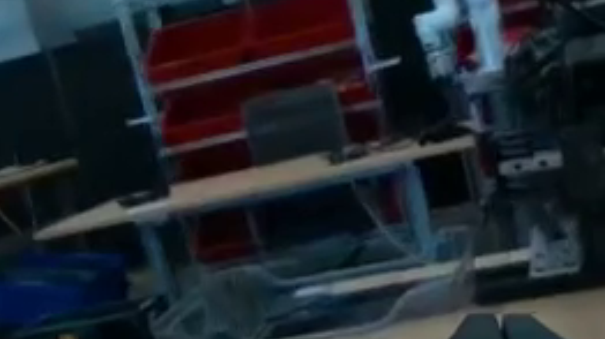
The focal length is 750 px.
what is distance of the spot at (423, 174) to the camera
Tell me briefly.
The camera is 311 centimeters from the spot at (423, 174).
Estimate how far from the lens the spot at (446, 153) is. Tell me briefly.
Looks like 285 centimeters.
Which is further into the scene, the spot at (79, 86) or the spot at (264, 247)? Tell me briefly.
The more distant is the spot at (79, 86).
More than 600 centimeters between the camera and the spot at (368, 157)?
Nope.
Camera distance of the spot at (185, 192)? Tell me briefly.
I'd estimate 349 centimeters.
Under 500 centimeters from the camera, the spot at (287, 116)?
Yep.
